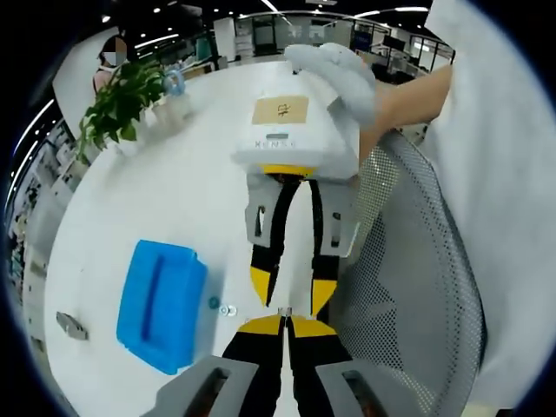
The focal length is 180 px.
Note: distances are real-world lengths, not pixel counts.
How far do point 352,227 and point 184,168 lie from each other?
1.290 ft

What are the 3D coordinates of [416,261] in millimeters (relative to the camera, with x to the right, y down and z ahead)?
(133, 38, 154)

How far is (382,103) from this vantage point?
0.136m

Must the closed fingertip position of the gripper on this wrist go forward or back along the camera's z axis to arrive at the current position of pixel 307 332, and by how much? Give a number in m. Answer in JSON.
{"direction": "back", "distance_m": 0.032}

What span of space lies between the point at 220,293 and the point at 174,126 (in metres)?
0.541

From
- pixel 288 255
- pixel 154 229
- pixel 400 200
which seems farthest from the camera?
pixel 154 229

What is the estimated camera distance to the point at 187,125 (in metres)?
0.483

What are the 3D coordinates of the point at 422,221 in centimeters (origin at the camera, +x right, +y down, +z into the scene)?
(14.0, -0.4, 15.5)

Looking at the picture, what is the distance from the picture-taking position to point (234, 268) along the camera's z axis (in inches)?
9.78

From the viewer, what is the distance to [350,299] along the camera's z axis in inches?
8.58

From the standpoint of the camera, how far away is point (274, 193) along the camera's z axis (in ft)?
0.461

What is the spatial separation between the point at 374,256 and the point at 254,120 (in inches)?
7.95

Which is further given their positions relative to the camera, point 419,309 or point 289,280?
point 289,280

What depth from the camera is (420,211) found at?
0.158 metres

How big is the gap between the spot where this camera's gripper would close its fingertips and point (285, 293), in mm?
119

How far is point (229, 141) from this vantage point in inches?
15.92

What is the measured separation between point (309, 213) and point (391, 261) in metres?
0.148

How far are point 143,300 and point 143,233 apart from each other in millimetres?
141

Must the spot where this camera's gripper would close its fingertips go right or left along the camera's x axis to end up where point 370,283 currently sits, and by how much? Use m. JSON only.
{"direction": "right", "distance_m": 0.097}

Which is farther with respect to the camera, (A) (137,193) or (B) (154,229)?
(A) (137,193)

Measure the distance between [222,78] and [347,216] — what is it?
1.196 metres

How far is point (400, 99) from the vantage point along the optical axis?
135 millimetres

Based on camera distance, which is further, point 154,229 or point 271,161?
point 154,229

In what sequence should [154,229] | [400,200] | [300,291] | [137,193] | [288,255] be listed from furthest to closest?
[137,193] > [154,229] > [288,255] > [300,291] > [400,200]

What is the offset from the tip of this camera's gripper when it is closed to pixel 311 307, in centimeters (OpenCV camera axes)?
(1.8, 1.9, 4.4)

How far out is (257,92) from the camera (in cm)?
58.4

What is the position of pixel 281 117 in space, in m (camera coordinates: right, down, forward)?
(-0.003, -0.044, 0.066)
